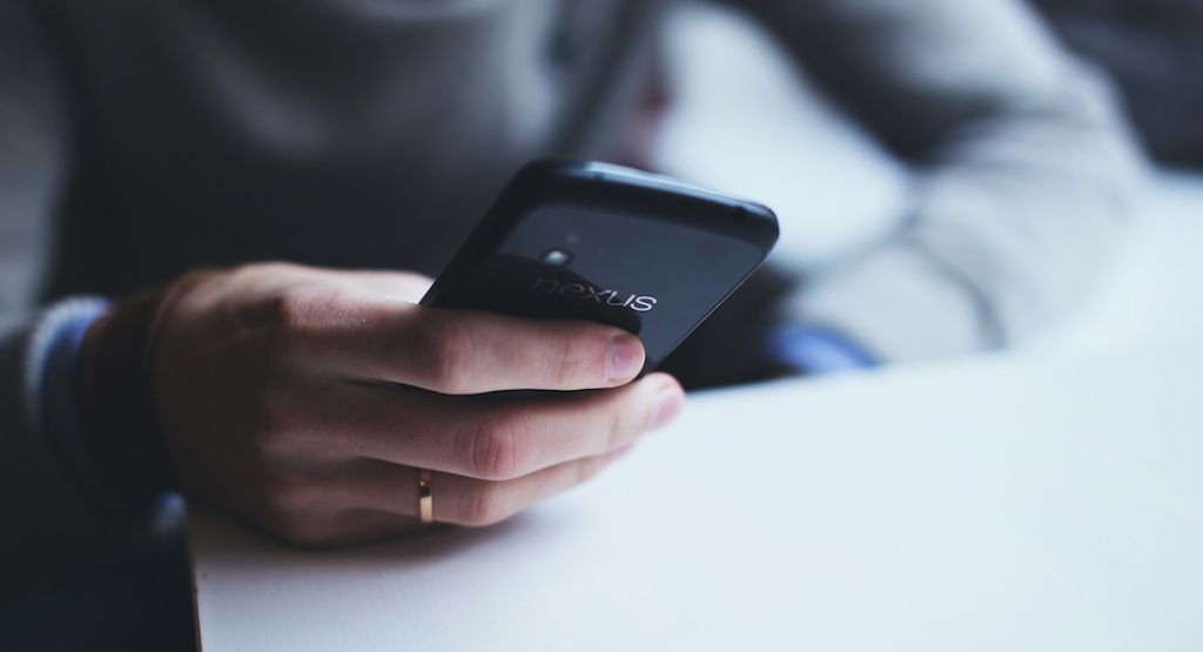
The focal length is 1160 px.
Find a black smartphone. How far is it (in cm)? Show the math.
Position in the image: (607, 250)
Edges: (451, 260), (771, 248)
Apparent size = √((771 - 451)² + (260 - 248)²) = 320 px
Real size ≈ 8.2 cm
Depth = focal length × real size / apparent size = 1160 × 8.2 / 320 = 29.7 cm
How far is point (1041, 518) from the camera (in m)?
0.382
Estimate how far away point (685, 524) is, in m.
0.371
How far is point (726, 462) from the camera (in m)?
0.404
